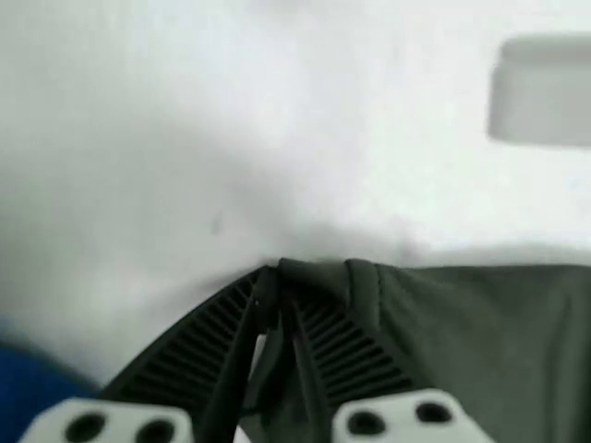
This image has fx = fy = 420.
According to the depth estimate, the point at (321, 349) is 96 millimeters from the camera.
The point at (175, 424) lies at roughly 71 millimeters from the camera.
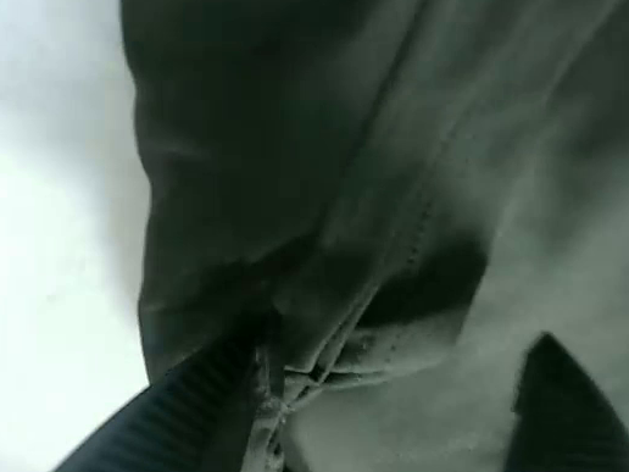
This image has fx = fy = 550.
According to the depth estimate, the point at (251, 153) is 127 millimeters from the camera.
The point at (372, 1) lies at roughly 110 millimeters from the camera.
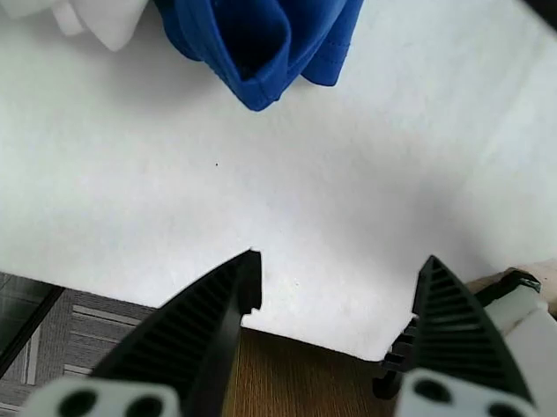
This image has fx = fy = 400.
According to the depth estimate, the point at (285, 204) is 198 millimeters from the camera.
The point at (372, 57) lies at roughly 169 millimeters from the camera.
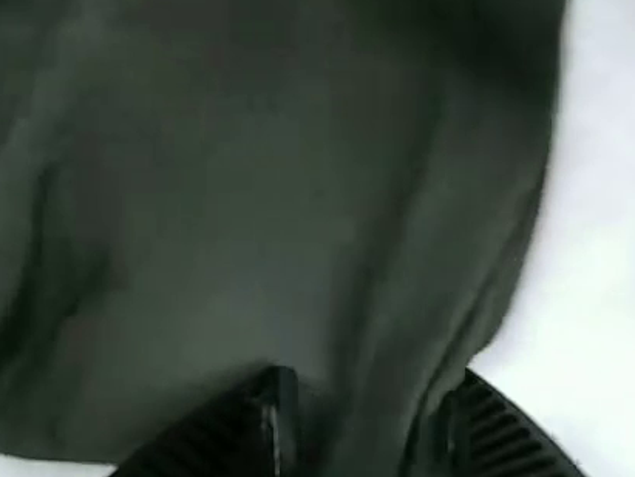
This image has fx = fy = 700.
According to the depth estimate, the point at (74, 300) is 136 millimeters from the camera.
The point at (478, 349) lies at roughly 124 millimeters from the camera.
